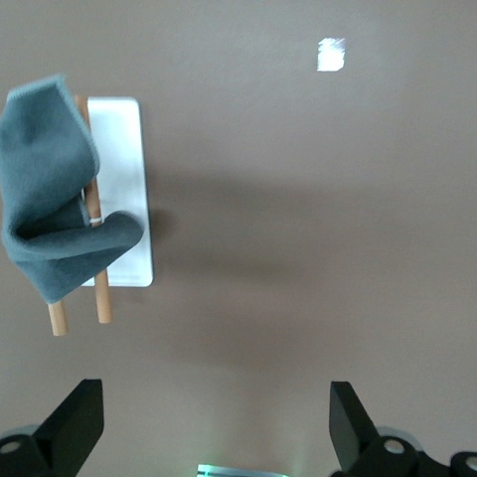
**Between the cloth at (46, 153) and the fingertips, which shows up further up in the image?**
The cloth at (46, 153)

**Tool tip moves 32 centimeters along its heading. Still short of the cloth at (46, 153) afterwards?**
No

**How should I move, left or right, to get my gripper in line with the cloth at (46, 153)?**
Left

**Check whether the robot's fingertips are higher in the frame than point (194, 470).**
Yes

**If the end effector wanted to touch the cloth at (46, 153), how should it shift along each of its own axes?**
16.1 centimeters to the left; 12.4 centimeters up; 17.9 centimeters forward

